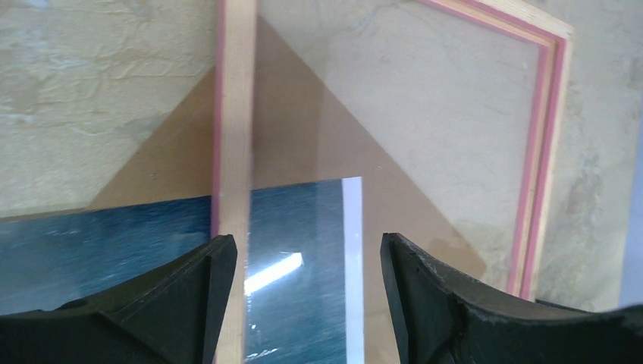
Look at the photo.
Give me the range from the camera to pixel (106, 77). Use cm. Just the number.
15.8
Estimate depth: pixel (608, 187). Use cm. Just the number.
44.3
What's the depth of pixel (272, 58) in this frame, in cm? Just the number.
19.3
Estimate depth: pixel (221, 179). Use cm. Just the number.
18.9
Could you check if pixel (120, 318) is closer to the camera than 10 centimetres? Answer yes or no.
Yes.
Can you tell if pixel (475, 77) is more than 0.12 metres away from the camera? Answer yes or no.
Yes.
